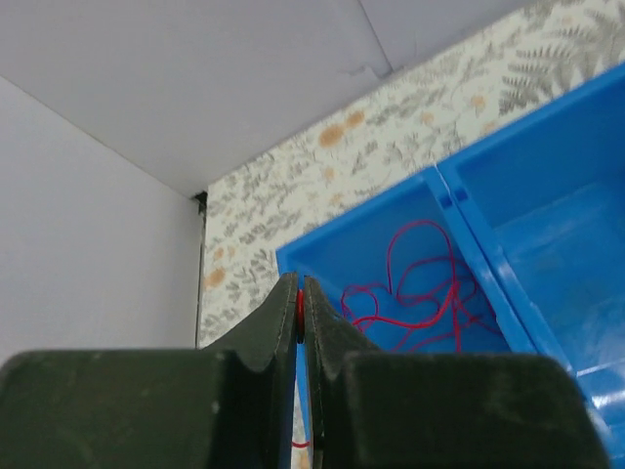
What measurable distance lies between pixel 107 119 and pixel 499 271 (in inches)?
20.92

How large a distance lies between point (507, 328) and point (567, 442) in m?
0.209

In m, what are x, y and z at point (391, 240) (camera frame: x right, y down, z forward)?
(0.076, 0.002, 0.338)

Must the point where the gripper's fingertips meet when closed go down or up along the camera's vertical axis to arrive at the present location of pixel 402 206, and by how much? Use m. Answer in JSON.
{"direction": "up", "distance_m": 0.043}

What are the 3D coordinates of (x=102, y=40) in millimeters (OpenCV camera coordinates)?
(-240, -234, 448)

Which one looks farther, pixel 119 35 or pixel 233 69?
pixel 233 69

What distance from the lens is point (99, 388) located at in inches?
1.25

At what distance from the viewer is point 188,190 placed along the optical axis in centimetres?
67.1

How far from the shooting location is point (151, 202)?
60.9 cm

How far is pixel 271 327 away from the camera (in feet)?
0.302

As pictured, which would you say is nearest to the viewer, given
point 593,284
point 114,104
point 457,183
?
point 457,183

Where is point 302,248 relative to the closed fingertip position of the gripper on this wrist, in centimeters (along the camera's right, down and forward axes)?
(-0.1, -0.9, 18.1)

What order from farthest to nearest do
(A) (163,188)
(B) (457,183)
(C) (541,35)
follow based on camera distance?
(A) (163,188), (C) (541,35), (B) (457,183)

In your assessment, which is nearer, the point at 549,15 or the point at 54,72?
the point at 549,15

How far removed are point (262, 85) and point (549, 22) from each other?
34.9cm

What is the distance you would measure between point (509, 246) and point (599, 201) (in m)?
0.077

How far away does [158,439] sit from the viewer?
1.18 inches

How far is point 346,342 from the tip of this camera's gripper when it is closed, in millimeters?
68

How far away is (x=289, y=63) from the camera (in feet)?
1.648

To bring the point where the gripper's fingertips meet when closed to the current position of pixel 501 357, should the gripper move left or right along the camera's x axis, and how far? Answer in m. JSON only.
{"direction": "right", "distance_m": 0.019}

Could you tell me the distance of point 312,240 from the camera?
32.4cm

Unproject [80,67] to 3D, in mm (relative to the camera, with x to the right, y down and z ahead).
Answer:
(-279, -211, 470)

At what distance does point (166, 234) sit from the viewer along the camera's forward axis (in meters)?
0.611

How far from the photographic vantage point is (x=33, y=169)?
454 millimetres

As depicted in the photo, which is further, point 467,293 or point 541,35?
point 541,35

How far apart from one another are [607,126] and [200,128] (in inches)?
19.05

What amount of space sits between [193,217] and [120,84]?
0.256m
